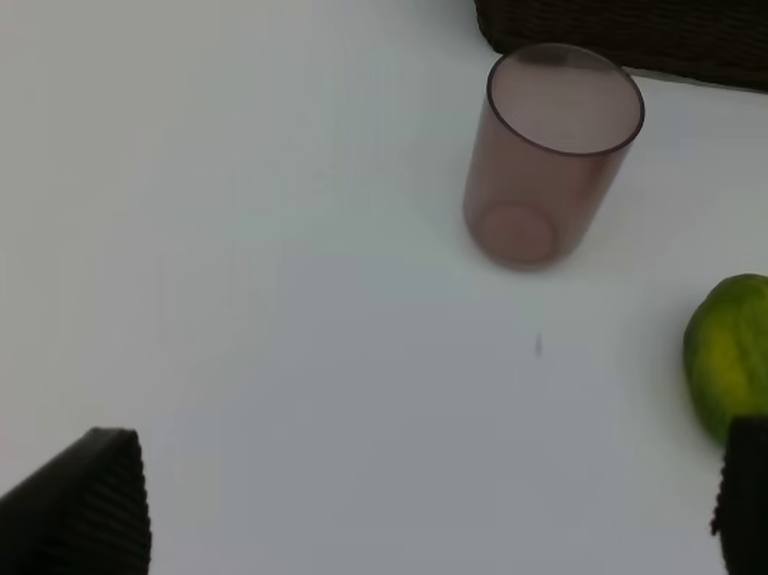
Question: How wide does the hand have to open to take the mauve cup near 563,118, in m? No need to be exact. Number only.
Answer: 0.06

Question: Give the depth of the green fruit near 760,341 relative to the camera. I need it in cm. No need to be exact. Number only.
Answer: 36

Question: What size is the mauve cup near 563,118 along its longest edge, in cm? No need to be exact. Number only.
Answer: 11

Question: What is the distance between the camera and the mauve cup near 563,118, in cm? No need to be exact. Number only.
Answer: 41

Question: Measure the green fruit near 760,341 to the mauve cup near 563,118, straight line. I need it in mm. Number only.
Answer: 130

